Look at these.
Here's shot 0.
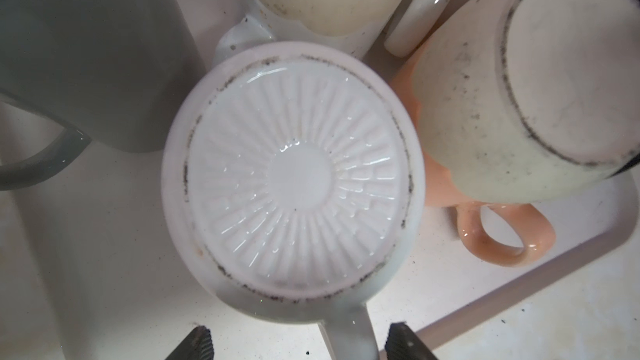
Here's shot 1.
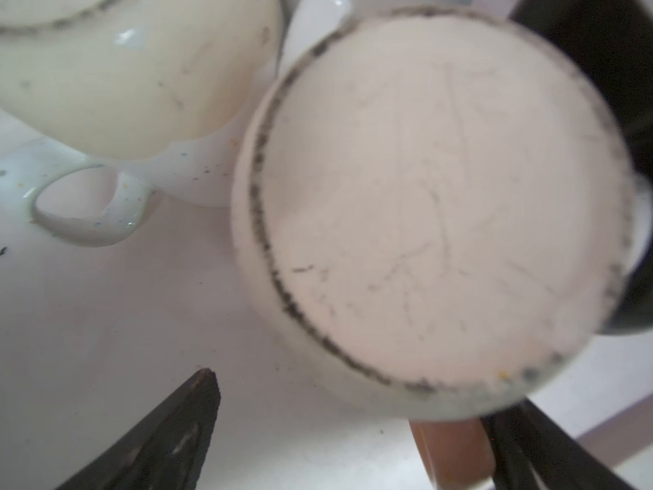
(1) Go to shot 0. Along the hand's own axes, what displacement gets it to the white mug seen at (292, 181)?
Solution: left 1 mm, up 53 mm and forward 16 mm
